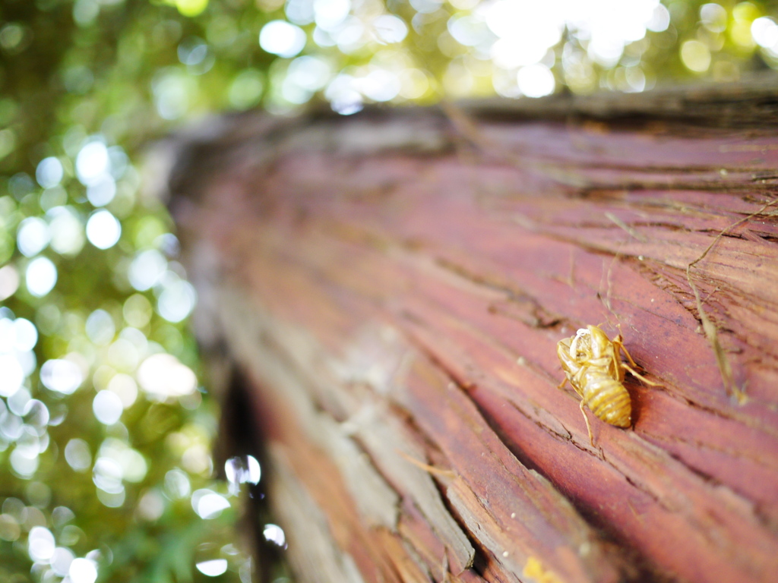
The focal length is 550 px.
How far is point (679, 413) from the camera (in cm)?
12.4
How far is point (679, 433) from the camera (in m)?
0.122
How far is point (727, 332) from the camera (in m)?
0.126
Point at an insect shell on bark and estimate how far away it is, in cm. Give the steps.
Pixel: (596, 375)
Opposite edges: (578, 330), (618, 426)
Size in the image = √((618 − 578)² + (426 − 330)²) = 104 px
True size ≈ 2.5 cm
Distance = focal length × true size ÷ size in the image = 550 × 2.5 ÷ 104 = 13.2 cm
